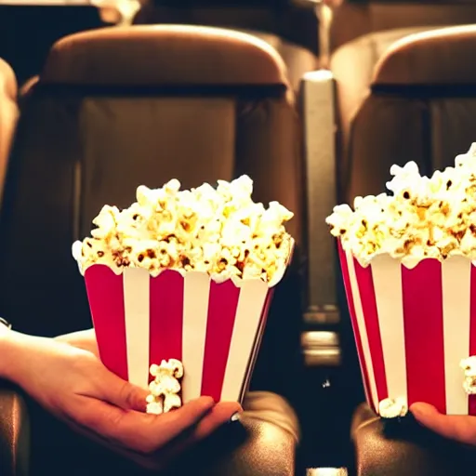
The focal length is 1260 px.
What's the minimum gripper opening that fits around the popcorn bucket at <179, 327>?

0.130m

